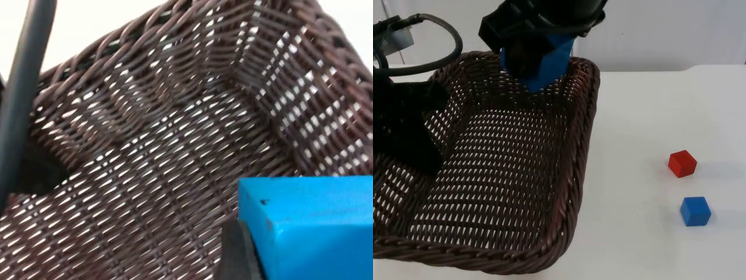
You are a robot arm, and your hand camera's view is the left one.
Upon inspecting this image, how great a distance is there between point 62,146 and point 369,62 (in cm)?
28.2

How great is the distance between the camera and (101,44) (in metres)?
0.19

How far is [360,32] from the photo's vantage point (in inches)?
14.73

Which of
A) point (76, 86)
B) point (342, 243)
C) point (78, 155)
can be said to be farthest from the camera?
point (78, 155)

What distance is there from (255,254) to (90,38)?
34.6cm

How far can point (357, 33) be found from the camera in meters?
0.37

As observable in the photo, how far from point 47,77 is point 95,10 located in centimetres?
23.1

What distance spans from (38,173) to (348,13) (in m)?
0.34

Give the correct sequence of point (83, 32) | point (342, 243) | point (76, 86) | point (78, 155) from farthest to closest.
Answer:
1. point (83, 32)
2. point (78, 155)
3. point (76, 86)
4. point (342, 243)

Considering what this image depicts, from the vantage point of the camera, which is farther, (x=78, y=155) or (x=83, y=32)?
(x=83, y=32)

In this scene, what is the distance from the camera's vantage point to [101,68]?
0.635 feet

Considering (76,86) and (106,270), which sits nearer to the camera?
(76,86)

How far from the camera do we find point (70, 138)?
23.0 centimetres

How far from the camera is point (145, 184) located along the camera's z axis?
0.944 ft

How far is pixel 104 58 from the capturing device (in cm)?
19.1

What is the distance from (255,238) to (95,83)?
137mm

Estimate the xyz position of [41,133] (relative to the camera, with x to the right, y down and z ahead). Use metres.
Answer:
(-0.083, -0.010, 0.205)

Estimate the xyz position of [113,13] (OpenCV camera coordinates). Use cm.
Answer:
(-7.8, -14.8, 38.6)

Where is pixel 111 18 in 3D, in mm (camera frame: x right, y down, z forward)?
(-80, -142, 386)

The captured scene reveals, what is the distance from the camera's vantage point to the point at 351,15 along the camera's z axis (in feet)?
1.24

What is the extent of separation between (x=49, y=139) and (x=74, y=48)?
19.7 cm

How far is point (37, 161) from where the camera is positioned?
208mm
